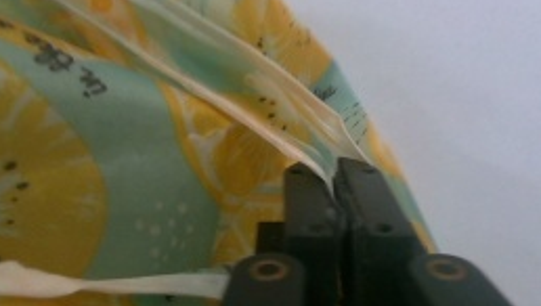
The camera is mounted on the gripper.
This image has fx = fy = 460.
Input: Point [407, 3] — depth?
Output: Close to 16.9 cm.
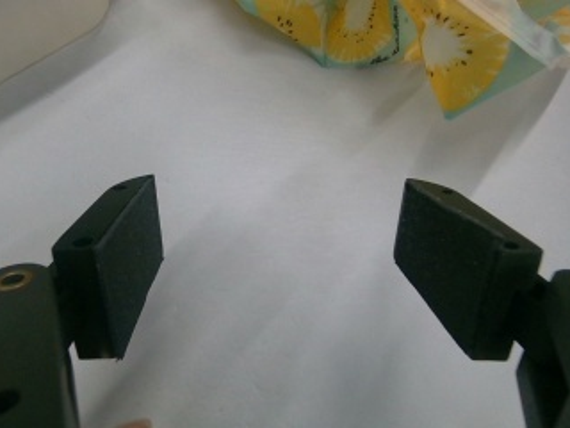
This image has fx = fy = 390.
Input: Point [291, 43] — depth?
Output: Close to 17.7 cm.
